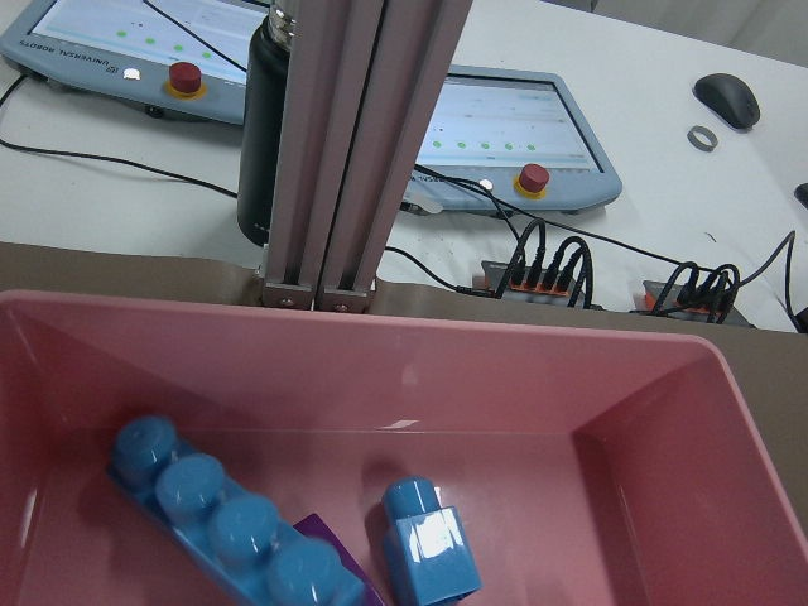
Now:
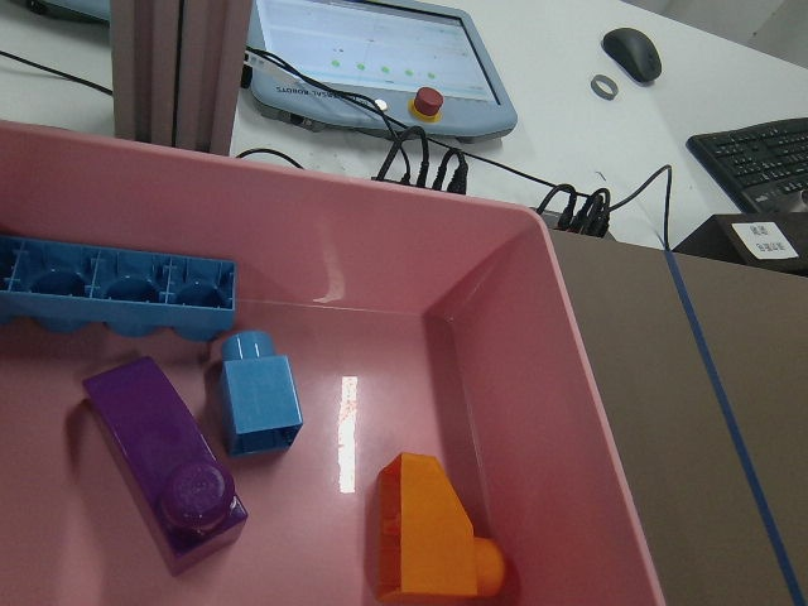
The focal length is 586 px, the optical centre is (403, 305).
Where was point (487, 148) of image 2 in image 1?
[591, 217]
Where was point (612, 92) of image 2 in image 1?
[711, 143]
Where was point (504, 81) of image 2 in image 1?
[600, 142]
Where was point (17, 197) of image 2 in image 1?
[196, 363]
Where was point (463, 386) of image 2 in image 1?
[624, 516]
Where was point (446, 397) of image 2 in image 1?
[607, 529]
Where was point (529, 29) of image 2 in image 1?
[619, 84]
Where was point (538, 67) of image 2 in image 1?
[632, 124]
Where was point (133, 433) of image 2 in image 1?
out of view
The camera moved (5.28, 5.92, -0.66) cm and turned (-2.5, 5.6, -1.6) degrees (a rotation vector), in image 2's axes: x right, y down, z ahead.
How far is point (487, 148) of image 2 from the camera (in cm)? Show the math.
In image 1: (591, 217)
Lens distortion: small
Corrected for the turn = (591, 217) rotated by (2.5, -5.6, 1.6) degrees = (533, 198)
Disparity in y = 198 − 148 = 50 px
Pixels from centre = 198 − 305 = -107 px
Depth = (focal length × move down − pixels from centre × move ahead) ÷ disparity = (586 × 5.92 − (-107) × (-0.66)) ÷ 50 = (3469.12 − 70.62) ÷ 50 = 3398.5 ÷ 50 = 68.0 cm
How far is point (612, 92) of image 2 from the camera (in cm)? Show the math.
In image 1: (711, 143)
Lens distortion: small
Corrected for the turn = (711, 143) rotated by (2.5, -5.6, 1.6) degrees = (649, 131)
Disparity in y = 131 − 92 = 39 px
Pixels from centre = 131 − 305 = -174 px
Depth = (focal length × move down − pixels from centre × move ahead) ÷ disparity = (586 × 5.92 − (-174) × (-0.66)) ÷ 39 = (3469.12 − 114.84) ÷ 39 = 3354.28 ÷ 39 = 86.0 cm
